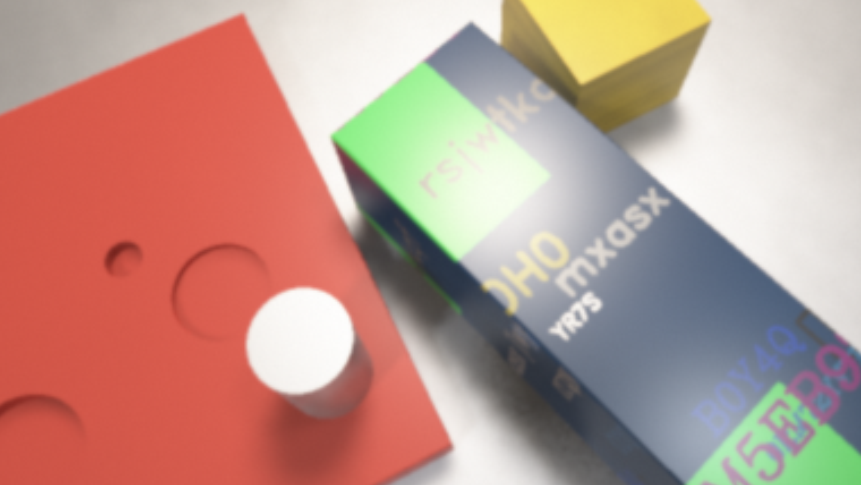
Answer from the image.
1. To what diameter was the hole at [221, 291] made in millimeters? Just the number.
33
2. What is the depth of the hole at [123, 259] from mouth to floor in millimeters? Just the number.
7
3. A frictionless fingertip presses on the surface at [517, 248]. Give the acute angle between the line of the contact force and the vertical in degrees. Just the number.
0
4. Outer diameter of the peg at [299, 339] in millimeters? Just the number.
28
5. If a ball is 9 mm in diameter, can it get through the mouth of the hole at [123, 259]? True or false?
true
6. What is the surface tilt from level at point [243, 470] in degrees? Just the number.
0
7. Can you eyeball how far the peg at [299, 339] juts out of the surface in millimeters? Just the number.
46
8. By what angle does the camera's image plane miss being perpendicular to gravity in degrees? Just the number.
20
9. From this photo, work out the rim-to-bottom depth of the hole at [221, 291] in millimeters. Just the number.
4
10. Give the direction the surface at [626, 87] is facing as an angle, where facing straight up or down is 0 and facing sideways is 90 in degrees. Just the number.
90
